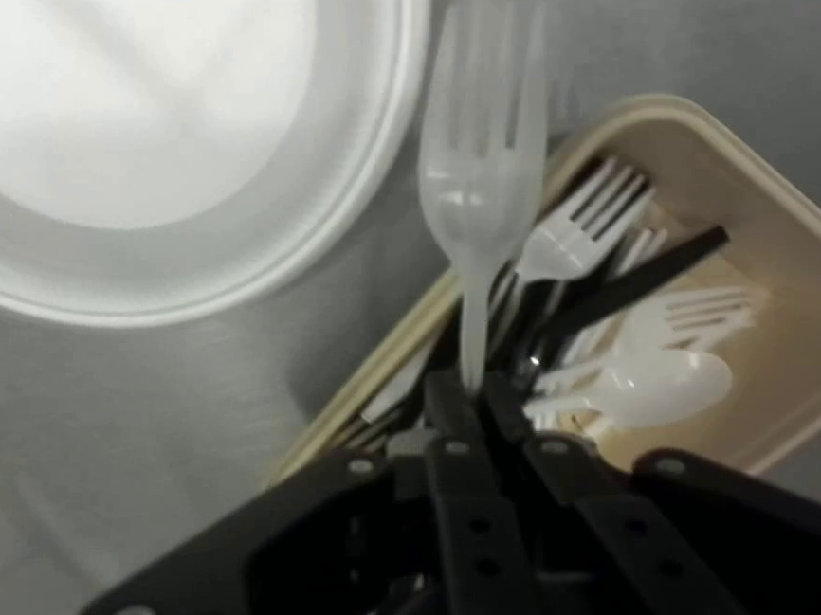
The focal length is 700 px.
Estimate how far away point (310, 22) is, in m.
0.238
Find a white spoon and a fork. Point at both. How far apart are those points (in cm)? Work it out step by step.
White spoon: at (657, 386), depth ~ 28.3 cm
Fork: at (480, 153), depth ~ 15.5 cm
Gap in the image plane ~ 11.6 cm
Depth gap = 28.3 - 15.5 = 12.8 cm
Straight-line distance = sqrt(gap in the image plane**2 + depth gap**2) = sqrt(11.6**2 + 12.8**2) = 17.3 cm
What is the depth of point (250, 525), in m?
0.105
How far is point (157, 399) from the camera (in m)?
0.320
